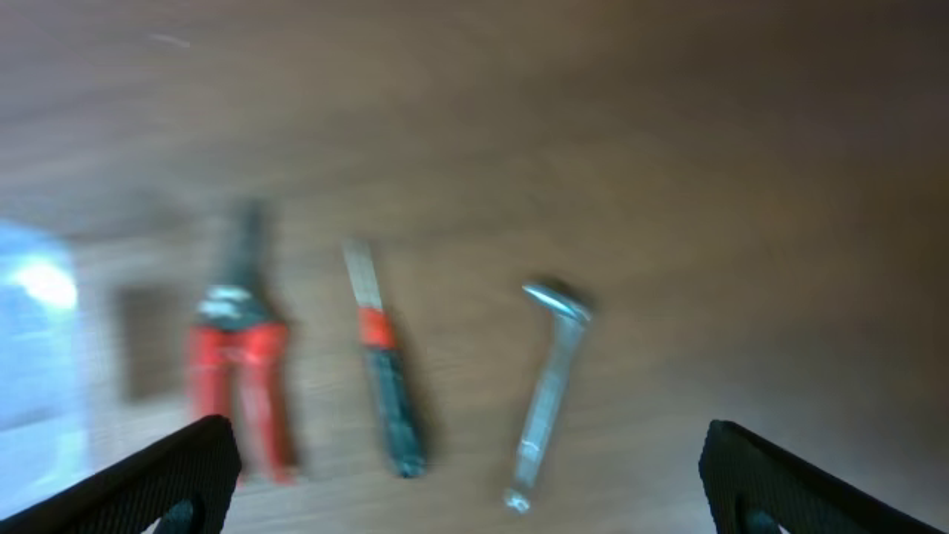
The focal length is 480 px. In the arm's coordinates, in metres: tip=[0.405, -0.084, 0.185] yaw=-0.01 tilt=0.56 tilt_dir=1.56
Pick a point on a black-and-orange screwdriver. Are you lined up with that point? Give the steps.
Black-and-orange screwdriver: at (383, 361)
Going straight down, the gripper lands at: (472, 366)
Gap right in the picture ≈ -0.052 m
Gap up in the picture ≈ 0.003 m
Picture right, in the arm's axes = (cos(yaw), sin(yaw)) = (cos(-0.01), sin(-0.01)) = (1.000, -0.010)
Picture up, in the arm's axes = (-sin(yaw), cos(yaw)) = (0.010, 1.000)
Move = gap right × picture right + gap up × picture up = -0.052 × (1.000, -0.010) + 0.003 × (0.010, 1.000) = (-0.052, 0.004) m
New position = tip + move = (0.405, -0.084) + (-0.052, 0.004) = (0.353, -0.080) m
Distance to move = √((-0.052)² + 0.004²) = 0.052 m
Lined up (within 0.02 m)? 0.052 ≥ 0.02, so no
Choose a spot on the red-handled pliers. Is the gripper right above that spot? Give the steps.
Red-handled pliers: at (239, 335)
Going straight down, the gripper lands at: (472, 366)
Gap right in the picture ≈ -0.140 m
Gap up in the picture ≈ 0.018 m
Picture right, in the arm's axes = (cos(yaw), sin(yaw)) = (cos(-0.01), sin(-0.01)) = (1.000, -0.010)
Picture up, in the arm's axes = (-sin(yaw), cos(yaw)) = (0.010, 1.000)
Move = gap right × picture right + gap up × picture up = -0.140 × (1.000, -0.010) + 0.018 × (0.010, 1.000) = (-0.140, 0.019) m
New position = tip + move = (0.405, -0.084) + (-0.140, 0.019) = (0.265, -0.065) m
Distance to move = √((-0.140)² + 0.019²) = 0.141 m
Lined up (within 0.02 m)? 0.141 ≥ 0.02, so no
